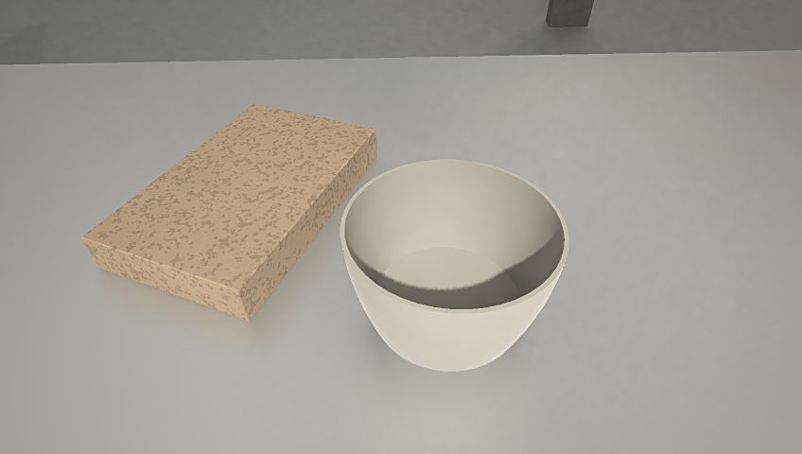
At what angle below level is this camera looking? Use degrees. 42
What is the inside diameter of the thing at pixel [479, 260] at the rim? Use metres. 0.123
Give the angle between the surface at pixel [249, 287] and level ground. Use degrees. 89
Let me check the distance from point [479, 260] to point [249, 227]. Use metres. 0.164
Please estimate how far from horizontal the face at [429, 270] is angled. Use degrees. 0
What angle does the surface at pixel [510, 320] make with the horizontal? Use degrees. 84
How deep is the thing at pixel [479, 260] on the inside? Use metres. 0.067
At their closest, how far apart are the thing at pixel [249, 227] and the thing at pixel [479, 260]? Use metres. 0.056
